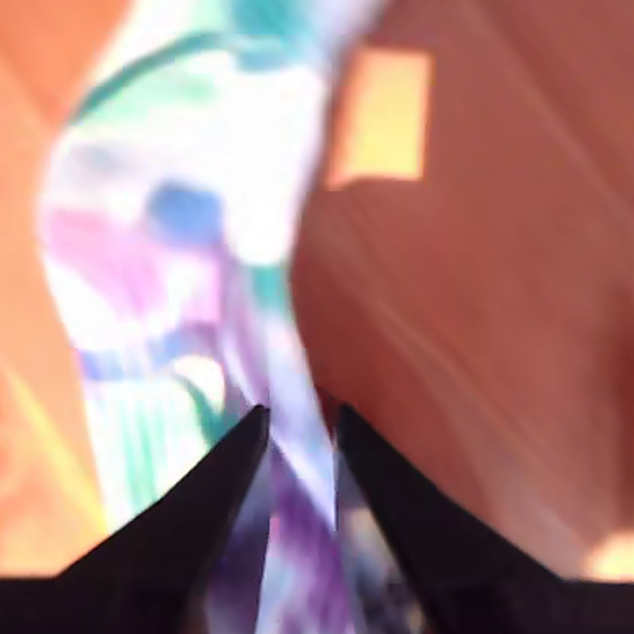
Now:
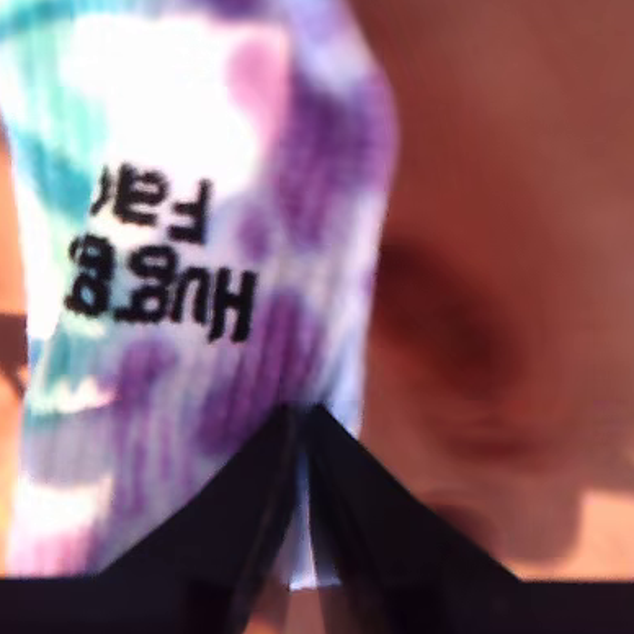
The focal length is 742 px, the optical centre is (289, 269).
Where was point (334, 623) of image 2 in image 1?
on the gripper
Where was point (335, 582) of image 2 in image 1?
on the gripper
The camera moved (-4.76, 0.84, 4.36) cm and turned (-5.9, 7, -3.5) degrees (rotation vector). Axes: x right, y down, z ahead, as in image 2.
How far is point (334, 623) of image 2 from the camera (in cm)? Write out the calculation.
Same point in image 1: it moves with the camera, so can't triangulate
Estimated depth ≈ 10.3 cm
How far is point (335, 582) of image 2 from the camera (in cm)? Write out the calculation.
Same point in image 1: it moves with the camera, so can't triangulate
Estimated depth ≈ 9.9 cm
